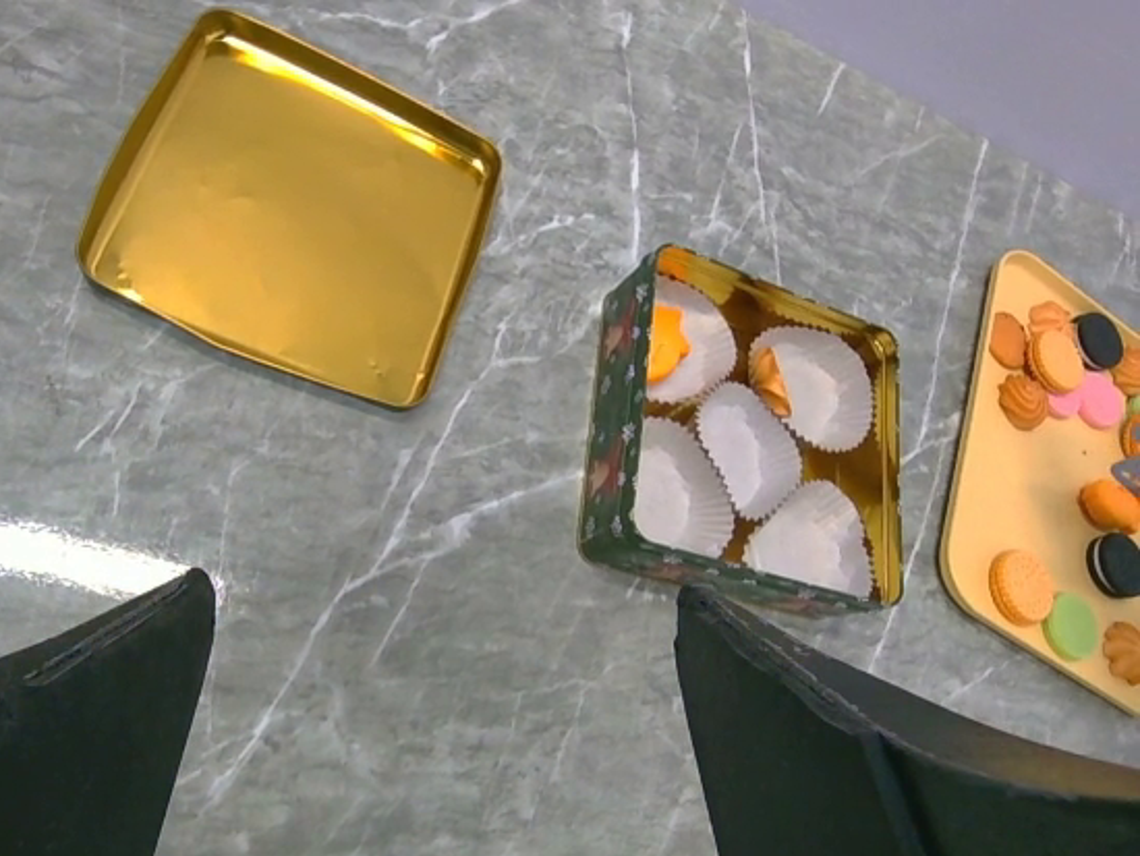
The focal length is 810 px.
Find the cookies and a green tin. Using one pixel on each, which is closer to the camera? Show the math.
Cookies: at (1053, 363), depth: about 58.4 cm
Green tin: at (612, 481), depth: about 40.6 cm
Compare the depths: 40.6 < 58.4
Answer: green tin
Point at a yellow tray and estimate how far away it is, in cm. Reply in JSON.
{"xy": [1012, 490], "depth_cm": 55.9}
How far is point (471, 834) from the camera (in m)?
0.372
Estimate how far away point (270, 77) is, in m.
0.429
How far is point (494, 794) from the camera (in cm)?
38.0
